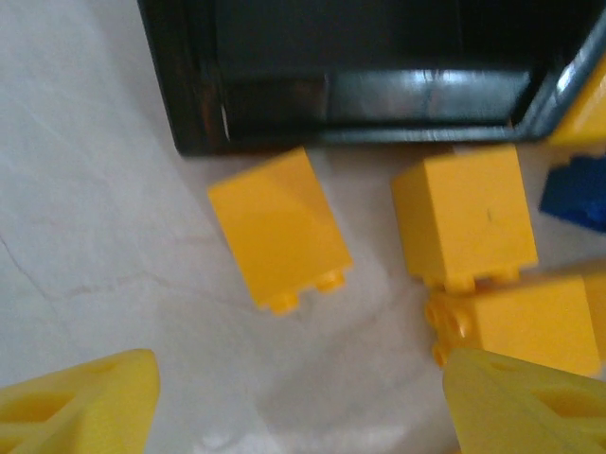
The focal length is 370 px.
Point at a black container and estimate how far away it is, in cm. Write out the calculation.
Pixel: (258, 73)
Edges: (158, 77), (586, 77)
Apparent size = 586 - 158 = 428 px
True size ≈ 11.8 cm
Depth = focal length * true size / apparent size = 370 * 11.8 / 428 = 10.2 cm
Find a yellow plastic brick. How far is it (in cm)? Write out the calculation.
Pixel: (272, 210)
Edges: (254, 168), (306, 288)
Apparent size = sqrt((306 - 254)^2 + (288 - 168)^2) = 131 px
True size ≈ 3.8 cm
Depth = focal length * true size / apparent size = 370 * 3.8 / 131 = 10.7 cm
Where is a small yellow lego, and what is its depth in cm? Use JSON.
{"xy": [535, 322], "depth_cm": 11.5}
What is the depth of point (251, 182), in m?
0.109
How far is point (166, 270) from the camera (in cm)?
13.5
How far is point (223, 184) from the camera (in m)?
0.108
